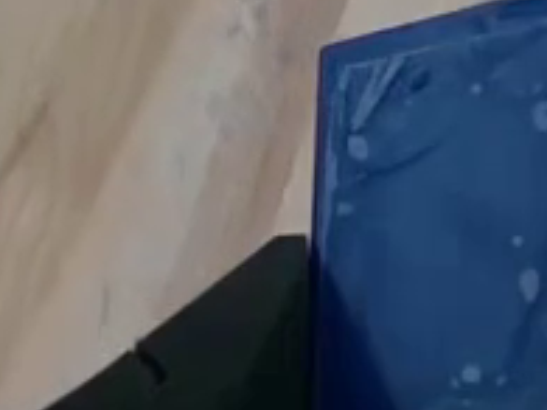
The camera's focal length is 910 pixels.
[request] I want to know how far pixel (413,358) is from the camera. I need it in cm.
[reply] 9.3
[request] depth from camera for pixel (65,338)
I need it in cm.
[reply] 22.1
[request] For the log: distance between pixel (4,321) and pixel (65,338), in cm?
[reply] 1.5
